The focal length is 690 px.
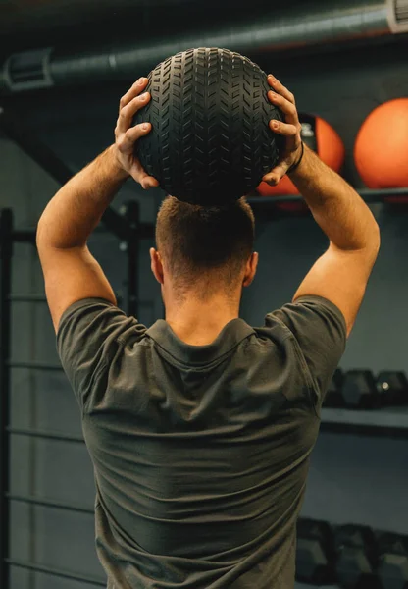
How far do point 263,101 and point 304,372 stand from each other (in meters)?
0.45

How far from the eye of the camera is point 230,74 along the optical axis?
1.12 metres

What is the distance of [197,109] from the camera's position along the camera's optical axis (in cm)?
110

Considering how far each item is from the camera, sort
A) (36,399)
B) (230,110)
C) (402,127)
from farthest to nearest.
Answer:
1. (36,399)
2. (402,127)
3. (230,110)

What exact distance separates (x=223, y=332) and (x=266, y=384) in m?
0.11

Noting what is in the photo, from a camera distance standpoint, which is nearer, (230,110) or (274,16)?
(230,110)

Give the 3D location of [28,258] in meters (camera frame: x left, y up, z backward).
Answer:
(0.94, 0.19, -3.72)

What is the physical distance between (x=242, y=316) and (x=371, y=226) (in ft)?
5.97

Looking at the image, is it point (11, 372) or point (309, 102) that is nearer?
point (309, 102)

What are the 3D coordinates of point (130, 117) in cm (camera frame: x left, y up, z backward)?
(12, 29, -115)

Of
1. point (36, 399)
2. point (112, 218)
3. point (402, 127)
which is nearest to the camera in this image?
point (402, 127)

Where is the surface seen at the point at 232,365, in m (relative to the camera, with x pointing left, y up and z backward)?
(-0.05, -0.12, -1.16)

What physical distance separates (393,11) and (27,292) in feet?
7.41

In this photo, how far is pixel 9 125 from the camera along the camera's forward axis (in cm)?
262

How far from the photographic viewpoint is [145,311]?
339cm

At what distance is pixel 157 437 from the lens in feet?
3.79

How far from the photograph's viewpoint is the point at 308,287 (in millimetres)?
1317

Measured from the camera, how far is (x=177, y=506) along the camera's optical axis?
115cm

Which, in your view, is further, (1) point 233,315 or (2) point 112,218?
(2) point 112,218

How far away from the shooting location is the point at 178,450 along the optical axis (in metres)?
1.15

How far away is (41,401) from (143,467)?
262 cm

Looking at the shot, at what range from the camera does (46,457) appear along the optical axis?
3.64 metres

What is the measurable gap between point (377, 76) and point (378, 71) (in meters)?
0.02
